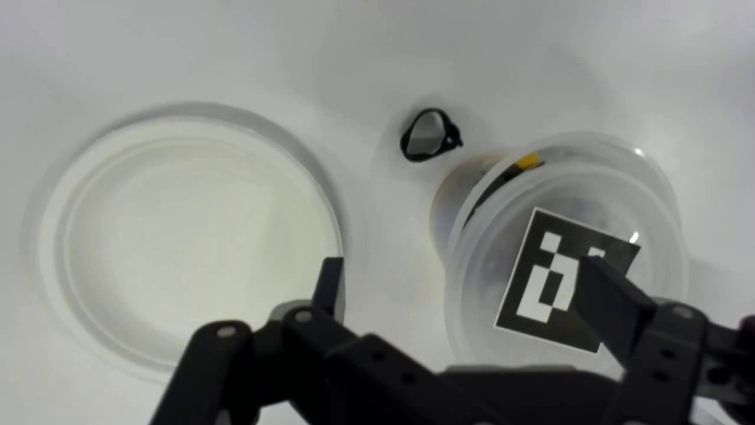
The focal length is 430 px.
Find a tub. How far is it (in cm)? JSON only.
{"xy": [447, 206], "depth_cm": 26.0}
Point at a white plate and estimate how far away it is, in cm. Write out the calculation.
Location: (189, 235)
Endpoints: (52, 307), (303, 159)
Apparent size = sqrt((303 - 52)**2 + (307 - 159)**2) = 291 px
Real size ~ 14.6 cm
Depth = focal length * real size / apparent size = 430 * 14.6 / 291 = 21.6 cm
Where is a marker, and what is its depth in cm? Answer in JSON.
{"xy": [545, 283], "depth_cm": 19.6}
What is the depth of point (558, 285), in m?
0.197
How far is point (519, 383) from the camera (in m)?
0.092
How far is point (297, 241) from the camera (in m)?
0.235
